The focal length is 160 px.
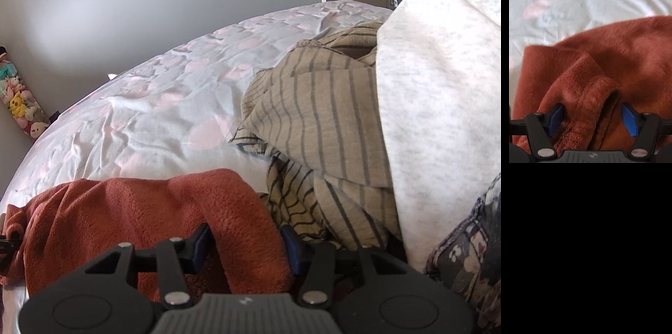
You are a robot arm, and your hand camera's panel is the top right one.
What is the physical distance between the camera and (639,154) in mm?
62

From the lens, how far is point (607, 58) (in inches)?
6.87

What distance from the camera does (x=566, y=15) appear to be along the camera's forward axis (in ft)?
0.98

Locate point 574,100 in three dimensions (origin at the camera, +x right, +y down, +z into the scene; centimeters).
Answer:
(-1.4, 1.6, 14.0)

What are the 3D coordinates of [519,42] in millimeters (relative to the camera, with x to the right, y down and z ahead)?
(-150, -81, 308)

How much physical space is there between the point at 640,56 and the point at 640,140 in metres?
0.11

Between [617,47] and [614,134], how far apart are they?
0.09m

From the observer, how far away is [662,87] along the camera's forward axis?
147 mm

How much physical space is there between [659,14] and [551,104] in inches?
8.64

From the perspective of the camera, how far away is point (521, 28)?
329 mm

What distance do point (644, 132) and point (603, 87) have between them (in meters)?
0.07

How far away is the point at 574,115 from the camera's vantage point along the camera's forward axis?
0.14m

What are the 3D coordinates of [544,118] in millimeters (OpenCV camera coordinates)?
(-32, 26, 107)

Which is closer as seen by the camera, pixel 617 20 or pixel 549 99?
pixel 549 99

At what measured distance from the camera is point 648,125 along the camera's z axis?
0.09 meters

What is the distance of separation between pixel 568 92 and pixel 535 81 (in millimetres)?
51

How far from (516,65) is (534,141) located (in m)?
0.24

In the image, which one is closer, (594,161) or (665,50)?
(594,161)

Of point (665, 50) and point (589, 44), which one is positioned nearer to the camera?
point (665, 50)

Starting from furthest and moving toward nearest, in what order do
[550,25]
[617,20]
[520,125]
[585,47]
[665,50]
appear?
[550,25]
[617,20]
[585,47]
[665,50]
[520,125]

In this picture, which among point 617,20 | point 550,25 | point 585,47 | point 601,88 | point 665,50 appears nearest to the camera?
point 601,88

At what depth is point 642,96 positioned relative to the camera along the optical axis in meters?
0.15

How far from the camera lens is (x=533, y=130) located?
0.272 ft
